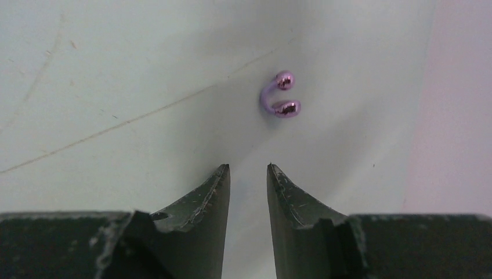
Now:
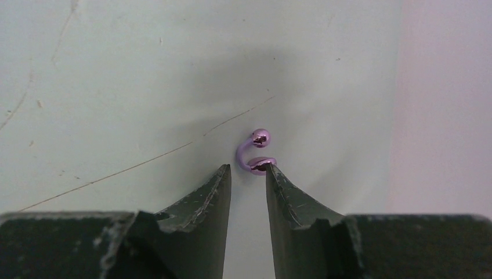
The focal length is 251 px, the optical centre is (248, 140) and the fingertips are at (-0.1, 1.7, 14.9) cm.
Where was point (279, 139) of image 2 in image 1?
[303, 81]
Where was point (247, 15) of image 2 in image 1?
out of view
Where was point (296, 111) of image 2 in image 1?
[320, 52]
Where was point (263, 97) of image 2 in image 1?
[286, 38]
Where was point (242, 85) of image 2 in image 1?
[265, 24]
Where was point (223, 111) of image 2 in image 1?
[246, 53]
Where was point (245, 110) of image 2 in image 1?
[268, 51]
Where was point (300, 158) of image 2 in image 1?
[323, 103]
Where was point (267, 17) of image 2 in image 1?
out of view
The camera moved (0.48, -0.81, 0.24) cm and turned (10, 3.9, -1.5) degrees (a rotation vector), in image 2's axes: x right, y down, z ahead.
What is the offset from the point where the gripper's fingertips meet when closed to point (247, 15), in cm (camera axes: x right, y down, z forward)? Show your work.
In image 1: out of view, so can't triangulate
Estimated depth ≈ 14.9 cm
Right of the camera = (x − centre x) × depth / focal length = (247 − 248) × 14.9 / 251 = -0.1 cm
Down from the camera = (y − centre y) × depth / focal length = (15 − 140) × 14.9 / 251 = -7.4 cm
Offset = (right, down, depth) − fingertips = (-0.1, -7.4, 14.9) − (-0.1, 1.7, 14.9) = (0.0, -9.1, 0.0) cm
Between the fingers? no
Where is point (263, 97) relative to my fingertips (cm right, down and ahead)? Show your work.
In image 1: (286, 38)
Lens distortion: small, but the shift is too small to rely on once the turn is undone
Estimated depth ≈ 17.0 cm
Right of the camera = (x − centre x) × depth / focal length = (263 − 248) × 17.0 / 251 = 1.0 cm
Down from the camera = (y − centre y) × depth / focal length = (97 − 140) × 17.0 / 251 = -2.9 cm
Offset = (right, down, depth) − fingertips = (1.0, -2.9, 17.0) − (-0.1, 1.7, 14.9) = (1.1, -4.6, 2.1) cm
Between the fingers? no
